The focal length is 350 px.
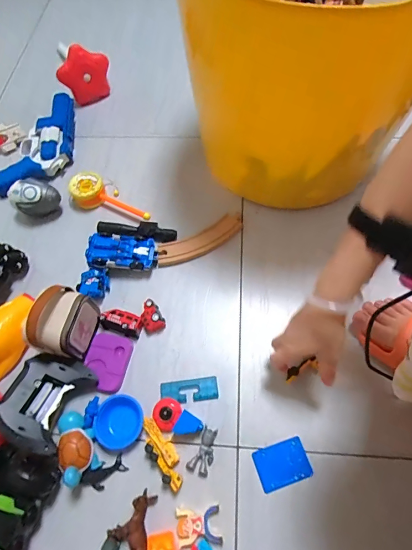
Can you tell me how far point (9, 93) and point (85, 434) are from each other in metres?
0.991

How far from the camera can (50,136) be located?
70.9 centimetres

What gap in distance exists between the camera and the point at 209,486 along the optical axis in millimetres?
458

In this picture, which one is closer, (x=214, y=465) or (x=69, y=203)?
(x=214, y=465)

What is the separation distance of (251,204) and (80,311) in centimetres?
35.9

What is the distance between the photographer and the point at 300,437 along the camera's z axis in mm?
479

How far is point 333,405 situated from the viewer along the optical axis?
19.40 inches

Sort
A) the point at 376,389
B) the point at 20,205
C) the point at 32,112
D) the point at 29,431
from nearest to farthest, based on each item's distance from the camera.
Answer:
1. the point at 29,431
2. the point at 376,389
3. the point at 20,205
4. the point at 32,112

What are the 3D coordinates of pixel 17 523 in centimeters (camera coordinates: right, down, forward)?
(-22.2, 29.2, 40.8)

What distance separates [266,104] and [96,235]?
341 mm

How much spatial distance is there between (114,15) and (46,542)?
1311mm

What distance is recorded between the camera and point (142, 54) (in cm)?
105.8

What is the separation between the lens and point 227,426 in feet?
1.599

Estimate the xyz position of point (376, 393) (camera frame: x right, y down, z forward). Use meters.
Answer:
(0.244, 0.169, 0.493)

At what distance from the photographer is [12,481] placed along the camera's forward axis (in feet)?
1.371

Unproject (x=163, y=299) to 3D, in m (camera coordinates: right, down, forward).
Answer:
(-0.072, 0.041, 0.580)

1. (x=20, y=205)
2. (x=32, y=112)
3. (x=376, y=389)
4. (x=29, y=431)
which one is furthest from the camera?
(x=32, y=112)

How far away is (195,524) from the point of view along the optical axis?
0.427m

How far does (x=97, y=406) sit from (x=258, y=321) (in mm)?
272

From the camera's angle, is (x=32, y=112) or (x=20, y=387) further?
(x=32, y=112)

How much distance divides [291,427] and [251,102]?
1.461ft

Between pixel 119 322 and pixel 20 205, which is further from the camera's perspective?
pixel 20 205

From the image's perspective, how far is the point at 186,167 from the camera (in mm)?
769
